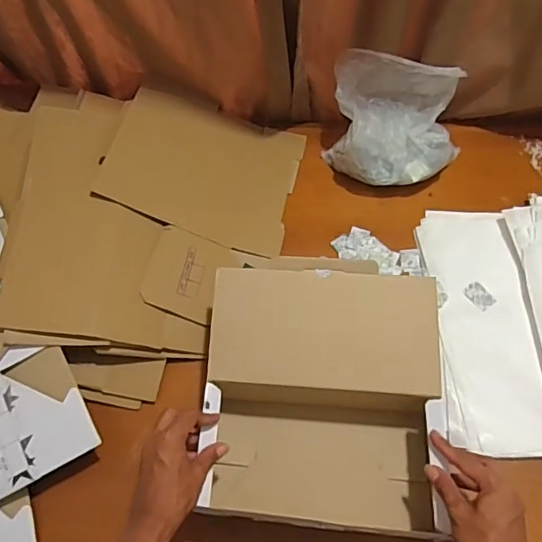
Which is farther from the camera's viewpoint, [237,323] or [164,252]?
[164,252]

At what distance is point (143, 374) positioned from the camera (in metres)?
0.73

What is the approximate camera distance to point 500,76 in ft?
2.71

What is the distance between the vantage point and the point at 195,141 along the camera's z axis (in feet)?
2.87

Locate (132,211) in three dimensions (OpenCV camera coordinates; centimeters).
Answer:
(-21.5, -9.3, 77.2)

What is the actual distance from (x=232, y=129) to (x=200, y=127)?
0.06 meters

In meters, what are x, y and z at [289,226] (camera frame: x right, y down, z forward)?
(0.029, -0.075, 0.853)

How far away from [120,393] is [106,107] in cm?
47.4

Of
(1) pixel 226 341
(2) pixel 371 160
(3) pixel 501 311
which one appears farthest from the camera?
(2) pixel 371 160

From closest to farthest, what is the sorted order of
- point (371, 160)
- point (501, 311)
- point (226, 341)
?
1. point (226, 341)
2. point (501, 311)
3. point (371, 160)

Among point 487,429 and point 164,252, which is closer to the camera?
point 487,429

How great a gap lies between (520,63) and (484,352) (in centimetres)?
44.8

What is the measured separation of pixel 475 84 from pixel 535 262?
304 millimetres

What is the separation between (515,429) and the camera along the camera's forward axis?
0.69m

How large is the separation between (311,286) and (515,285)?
32.0 centimetres

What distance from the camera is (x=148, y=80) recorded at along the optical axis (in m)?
0.88

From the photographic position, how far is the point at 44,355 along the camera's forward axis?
674mm

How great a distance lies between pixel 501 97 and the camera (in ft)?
2.81

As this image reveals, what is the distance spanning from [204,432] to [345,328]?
0.718ft

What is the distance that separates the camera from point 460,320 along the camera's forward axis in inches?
30.10

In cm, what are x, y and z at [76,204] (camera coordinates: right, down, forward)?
(-29.4, -10.0, 74.9)

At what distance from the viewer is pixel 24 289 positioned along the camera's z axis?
684mm

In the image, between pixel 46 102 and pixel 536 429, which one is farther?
pixel 46 102
